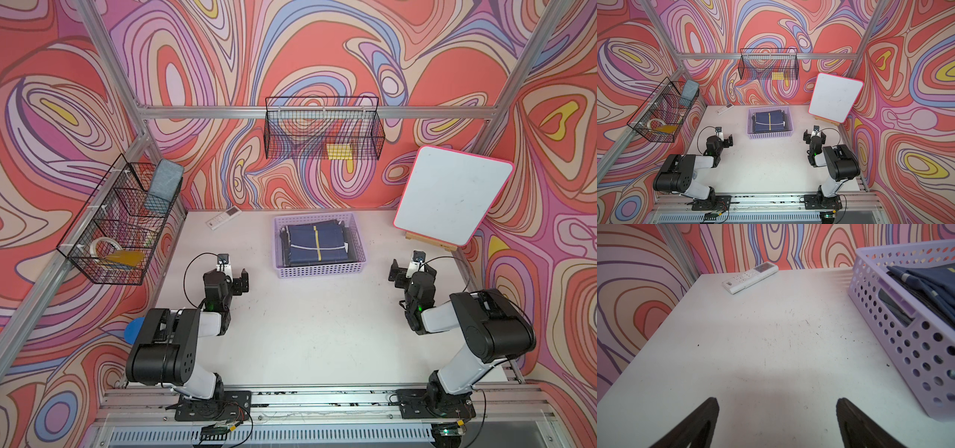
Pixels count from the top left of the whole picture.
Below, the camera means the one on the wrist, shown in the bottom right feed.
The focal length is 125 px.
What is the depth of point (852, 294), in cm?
26.5
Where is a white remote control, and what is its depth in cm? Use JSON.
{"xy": [750, 277], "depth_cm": 33.4}
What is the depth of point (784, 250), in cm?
37.6
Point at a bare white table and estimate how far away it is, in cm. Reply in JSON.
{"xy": [752, 350], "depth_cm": 21.3}
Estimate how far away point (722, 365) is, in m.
0.200
